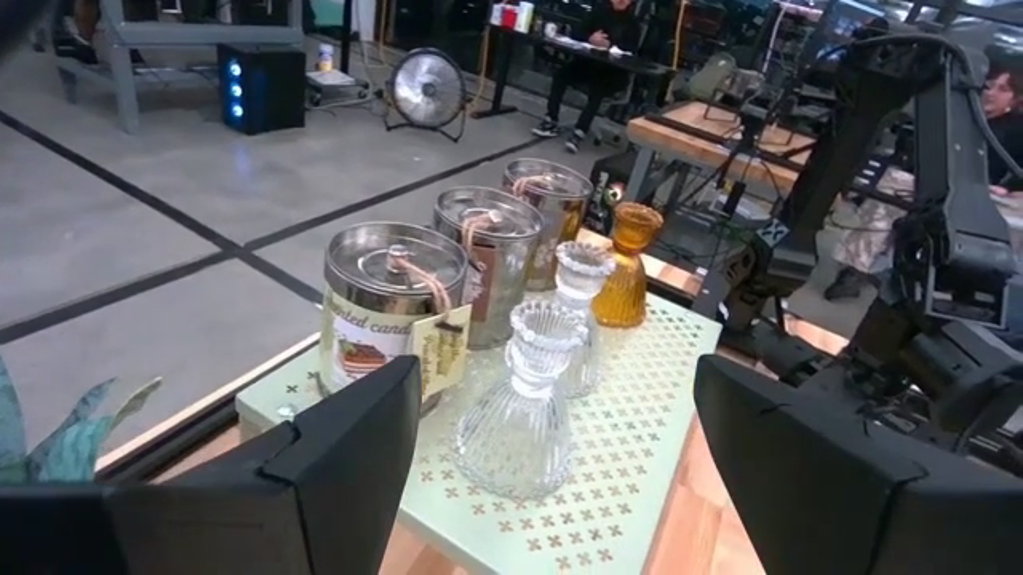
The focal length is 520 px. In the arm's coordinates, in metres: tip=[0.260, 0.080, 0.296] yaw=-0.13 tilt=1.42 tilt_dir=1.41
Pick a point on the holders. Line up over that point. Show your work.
Holders: pixel (552, 384)
Where the gripper would land: below the image
Offset right in the image ≈ 0.025 m
Offset up in the image ≈ 0.117 m
Image right, in the arm's axes = (cos(yaw), sin(yaw)) = (cos(-0.13), sin(-0.13)) = (0.992, -0.130)
Image up, in the arm's axes = (-sin(yaw), cos(yaw)) = (0.130, 0.992)
Move = offset right × image right + offset up × image up = 0.025 × (0.992, -0.130) + 0.117 × (0.130, 0.992) = (0.040, 0.113) m
Goal = tip + move = (0.260, 0.080) + (0.040, 0.113) = (0.300, 0.193) m
Distance to move = √(0.040² + 0.113²) = 0.120 m
Lined up before the move (within 0.02 m)? 0.120 ≥ 0.02, so no
